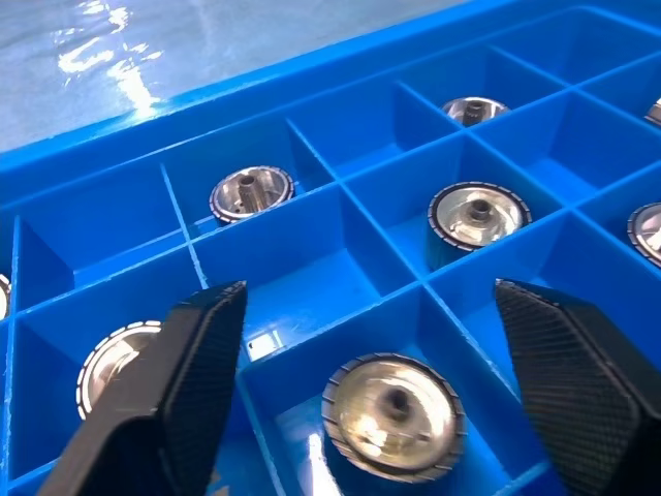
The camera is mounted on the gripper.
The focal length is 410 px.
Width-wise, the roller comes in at 3.8cm.
